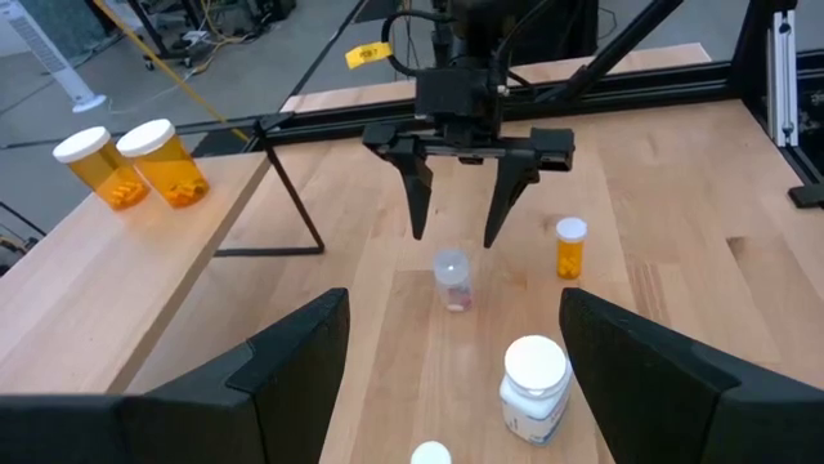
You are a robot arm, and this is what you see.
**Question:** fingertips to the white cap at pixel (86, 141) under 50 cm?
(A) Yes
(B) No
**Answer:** A

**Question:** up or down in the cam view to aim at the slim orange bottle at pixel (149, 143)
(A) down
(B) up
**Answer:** B

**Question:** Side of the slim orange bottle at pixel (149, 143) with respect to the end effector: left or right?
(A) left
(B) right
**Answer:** A

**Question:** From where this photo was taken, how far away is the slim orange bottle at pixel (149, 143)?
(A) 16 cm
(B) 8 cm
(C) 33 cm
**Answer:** C

